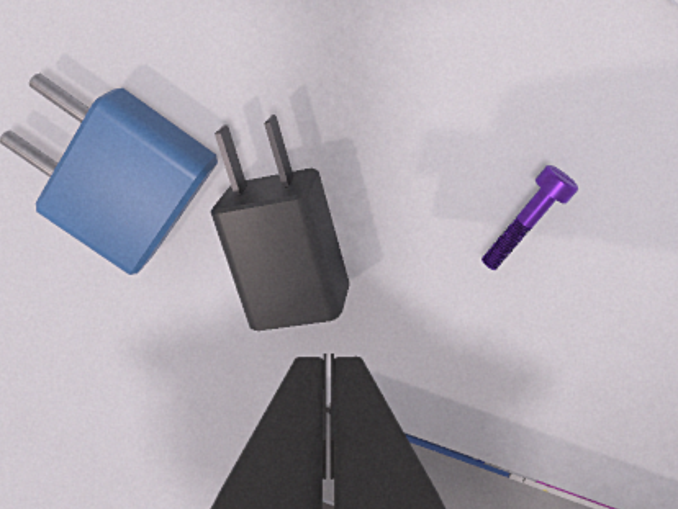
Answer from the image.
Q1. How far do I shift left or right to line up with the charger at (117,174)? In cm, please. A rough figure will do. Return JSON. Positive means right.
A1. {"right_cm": -5}

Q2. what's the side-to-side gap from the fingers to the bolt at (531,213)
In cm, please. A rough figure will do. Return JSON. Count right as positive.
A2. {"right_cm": 5}

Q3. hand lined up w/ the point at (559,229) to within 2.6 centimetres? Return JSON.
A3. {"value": false}

